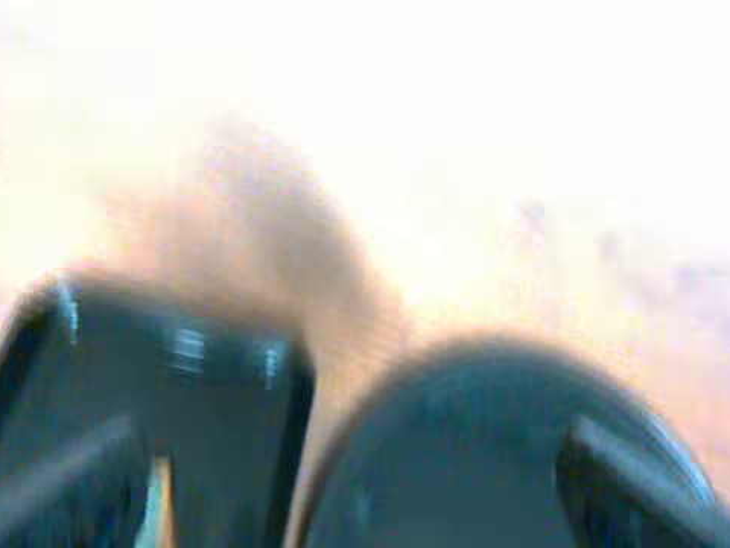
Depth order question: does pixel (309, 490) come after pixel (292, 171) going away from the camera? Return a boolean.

false

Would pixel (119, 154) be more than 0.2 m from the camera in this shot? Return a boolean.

true

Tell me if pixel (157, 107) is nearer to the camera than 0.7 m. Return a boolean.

true

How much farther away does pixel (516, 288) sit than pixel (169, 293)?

0.12 m

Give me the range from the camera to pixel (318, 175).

0.47 m

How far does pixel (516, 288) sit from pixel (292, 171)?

0.24 m

